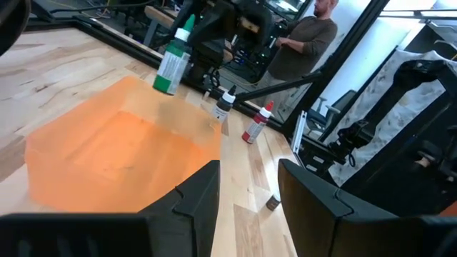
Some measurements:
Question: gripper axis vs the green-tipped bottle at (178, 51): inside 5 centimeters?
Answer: no

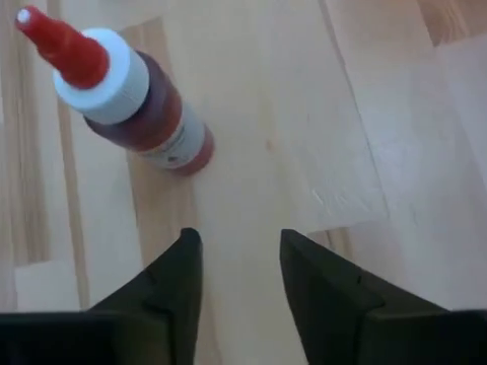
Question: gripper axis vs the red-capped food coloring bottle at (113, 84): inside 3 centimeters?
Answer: no

